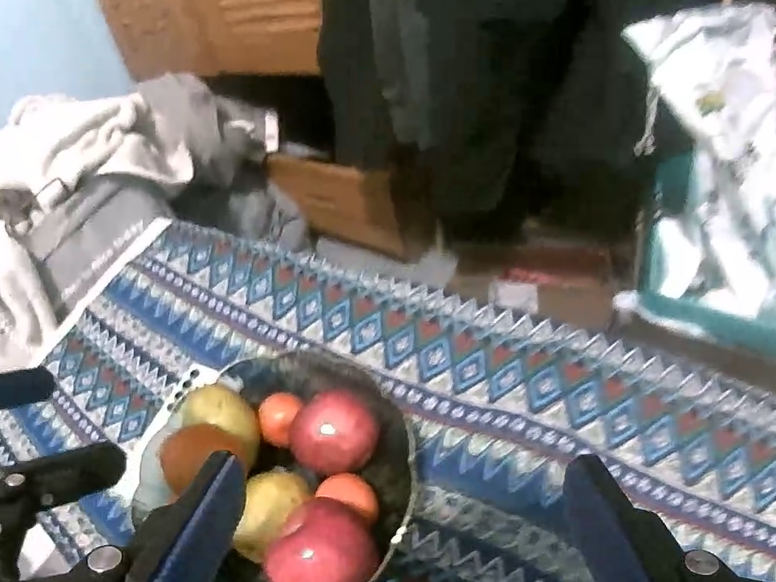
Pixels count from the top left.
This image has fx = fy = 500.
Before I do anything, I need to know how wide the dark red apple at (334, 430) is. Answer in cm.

6.2 centimeters.

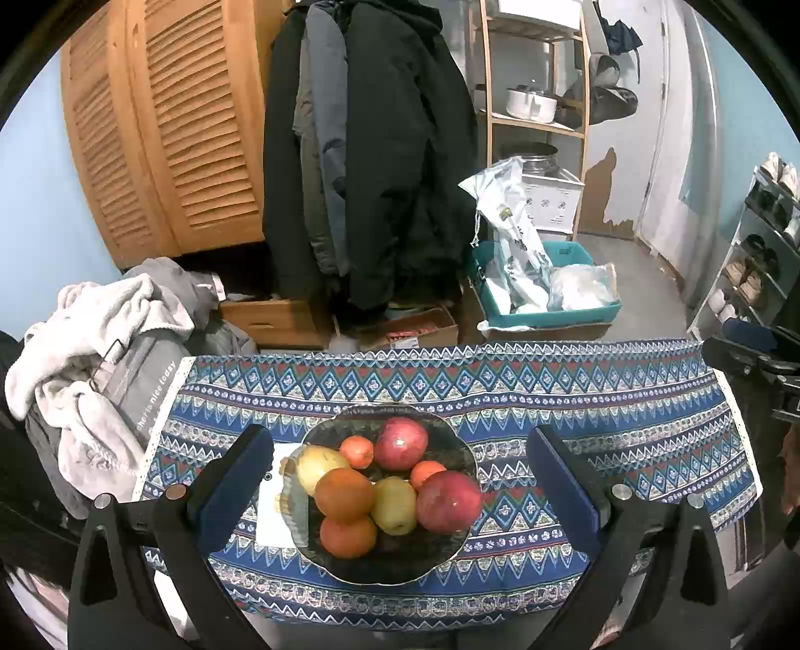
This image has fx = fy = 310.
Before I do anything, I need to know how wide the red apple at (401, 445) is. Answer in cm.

5.9 centimeters.

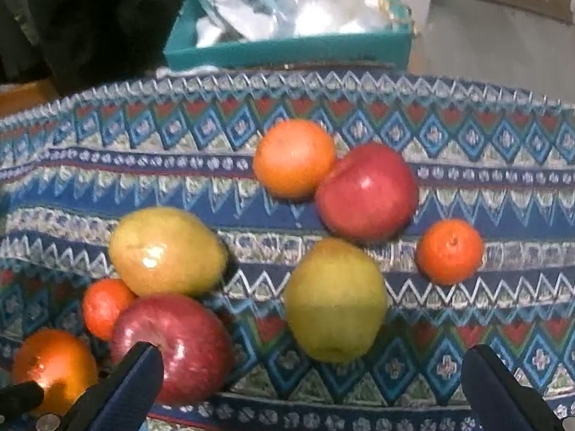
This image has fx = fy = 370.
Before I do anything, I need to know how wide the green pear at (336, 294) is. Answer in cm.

6.1 centimeters.

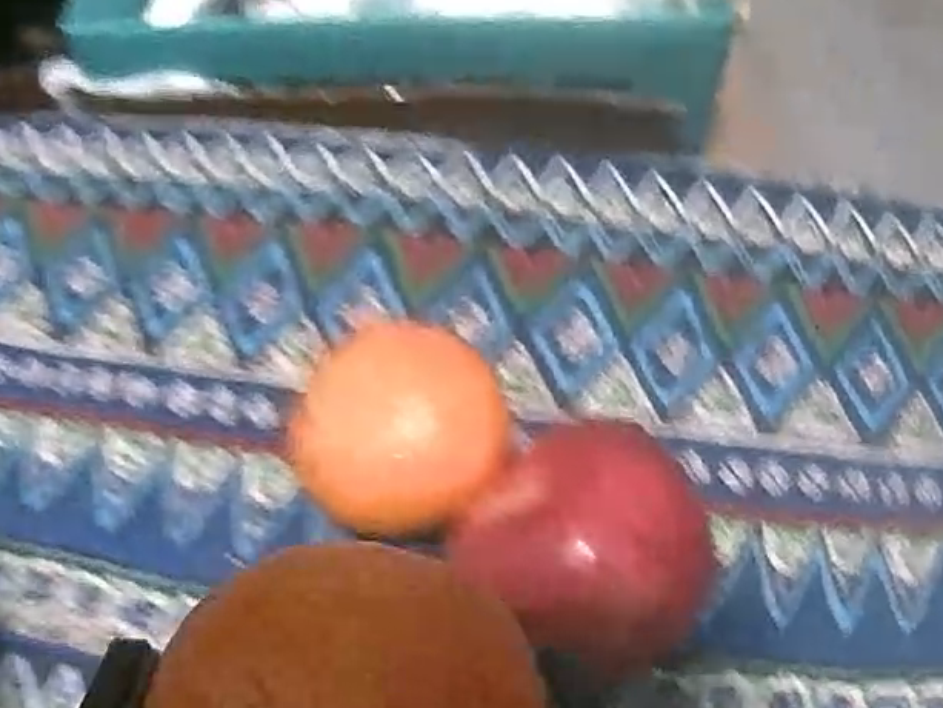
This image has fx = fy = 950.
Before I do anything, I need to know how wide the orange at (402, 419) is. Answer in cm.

6.1 centimeters.

